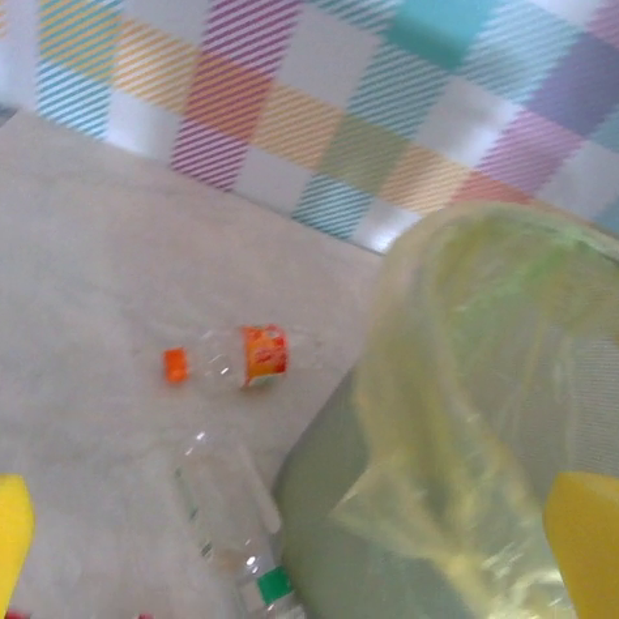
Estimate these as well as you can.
The forward offset of the small orange-capped bottle from the gripper's fingertips along the tool axis is 341 mm.
The arm's lateral step to align the jaws with the small orange-capped bottle is 35 mm to the left.
